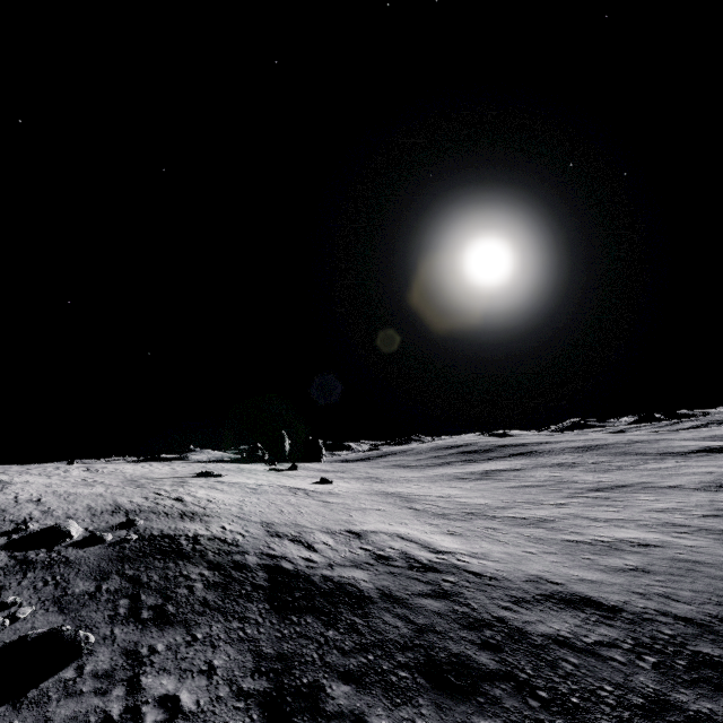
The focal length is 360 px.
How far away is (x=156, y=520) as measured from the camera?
1919 cm

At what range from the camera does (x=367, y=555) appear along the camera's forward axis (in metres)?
17.0

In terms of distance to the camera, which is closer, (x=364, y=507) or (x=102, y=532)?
(x=102, y=532)

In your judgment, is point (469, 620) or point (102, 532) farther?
point (102, 532)

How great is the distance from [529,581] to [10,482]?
1304 inches

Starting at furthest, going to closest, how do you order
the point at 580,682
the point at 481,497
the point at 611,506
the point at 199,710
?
1. the point at 481,497
2. the point at 611,506
3. the point at 580,682
4. the point at 199,710

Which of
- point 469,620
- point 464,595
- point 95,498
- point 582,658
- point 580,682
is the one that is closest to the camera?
point 580,682

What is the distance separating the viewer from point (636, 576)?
567 inches

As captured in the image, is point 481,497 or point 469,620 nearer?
point 469,620

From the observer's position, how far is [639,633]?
10.8 meters

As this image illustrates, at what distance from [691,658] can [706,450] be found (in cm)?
5700

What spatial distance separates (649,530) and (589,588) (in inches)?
377

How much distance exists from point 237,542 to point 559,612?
13.6m

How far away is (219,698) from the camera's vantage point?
28.2ft

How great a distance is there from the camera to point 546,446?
256ft

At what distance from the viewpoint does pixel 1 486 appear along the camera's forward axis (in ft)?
78.4

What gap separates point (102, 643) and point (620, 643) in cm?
1478

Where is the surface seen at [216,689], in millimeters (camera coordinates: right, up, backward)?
(-3561, -8050, -8867)

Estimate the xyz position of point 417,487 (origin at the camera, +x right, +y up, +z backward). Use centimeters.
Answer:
(643, -1448, -4156)

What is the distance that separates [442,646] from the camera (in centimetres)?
1054

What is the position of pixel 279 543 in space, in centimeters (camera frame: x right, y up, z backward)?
(-400, -890, -1764)

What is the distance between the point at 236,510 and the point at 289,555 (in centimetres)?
728

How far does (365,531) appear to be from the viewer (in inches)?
802
